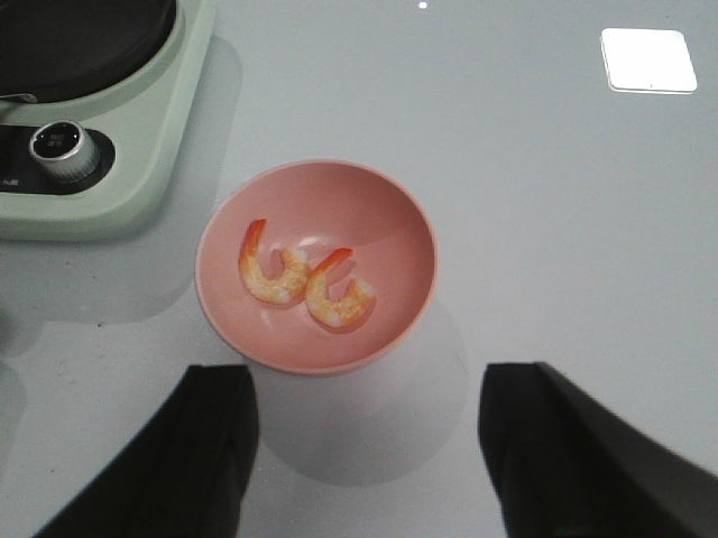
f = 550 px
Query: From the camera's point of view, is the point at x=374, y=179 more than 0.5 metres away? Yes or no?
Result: No
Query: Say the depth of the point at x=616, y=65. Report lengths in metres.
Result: Around 0.454 metres
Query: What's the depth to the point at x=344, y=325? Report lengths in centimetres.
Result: Around 33.5 centimetres
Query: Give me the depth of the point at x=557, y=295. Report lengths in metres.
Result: Around 0.357 metres
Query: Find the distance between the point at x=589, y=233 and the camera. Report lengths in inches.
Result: Around 14.9 inches
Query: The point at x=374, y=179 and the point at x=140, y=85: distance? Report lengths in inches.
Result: Around 6.8 inches
